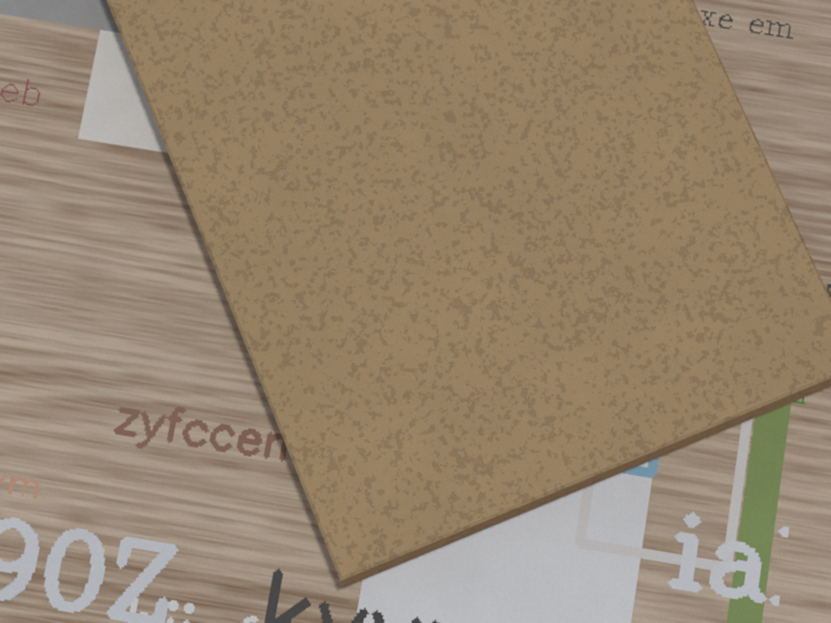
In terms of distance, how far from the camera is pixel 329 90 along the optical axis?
567mm

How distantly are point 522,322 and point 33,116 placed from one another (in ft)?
0.50

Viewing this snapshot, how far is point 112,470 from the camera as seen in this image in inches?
22.62

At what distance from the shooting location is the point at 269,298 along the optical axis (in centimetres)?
55.6

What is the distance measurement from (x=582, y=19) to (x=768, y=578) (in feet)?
0.52

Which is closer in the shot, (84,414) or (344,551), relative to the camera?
(344,551)

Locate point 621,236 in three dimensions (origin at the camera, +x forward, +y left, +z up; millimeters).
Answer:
(558, -54, 20)

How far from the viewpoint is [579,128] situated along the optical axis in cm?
56.4

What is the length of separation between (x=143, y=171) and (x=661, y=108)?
0.14 m

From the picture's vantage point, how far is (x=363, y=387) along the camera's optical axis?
21.69 inches

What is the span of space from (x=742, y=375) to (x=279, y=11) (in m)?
0.16

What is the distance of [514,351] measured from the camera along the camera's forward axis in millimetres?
552

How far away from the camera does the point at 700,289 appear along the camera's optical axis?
0.56 m

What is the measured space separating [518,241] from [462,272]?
17 mm

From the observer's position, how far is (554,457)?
547mm

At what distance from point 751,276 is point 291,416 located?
0.414ft

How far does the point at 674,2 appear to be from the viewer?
57.1cm

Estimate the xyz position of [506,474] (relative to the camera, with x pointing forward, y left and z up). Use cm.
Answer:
(54.6, -2.4, -4.2)

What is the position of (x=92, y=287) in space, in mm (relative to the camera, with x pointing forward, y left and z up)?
(585, 89, 7)
